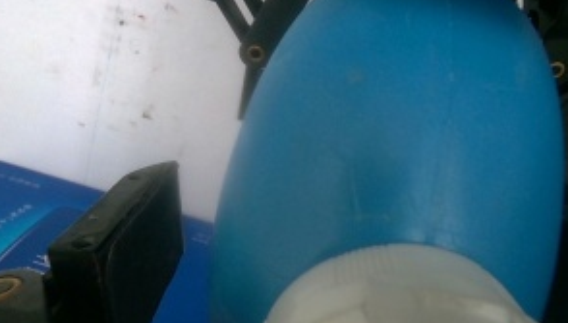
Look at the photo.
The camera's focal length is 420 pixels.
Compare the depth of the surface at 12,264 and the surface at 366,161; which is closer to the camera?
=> Closer: the surface at 366,161
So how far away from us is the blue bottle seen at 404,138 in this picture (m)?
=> That's 0.065 m.
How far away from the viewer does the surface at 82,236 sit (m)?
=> Roughly 0.072 m from the viewpoint.
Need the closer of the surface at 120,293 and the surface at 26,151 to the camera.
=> The surface at 120,293, by the look of it.
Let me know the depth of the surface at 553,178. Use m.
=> Estimated at 0.071 m.
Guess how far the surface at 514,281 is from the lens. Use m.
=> Around 0.065 m.
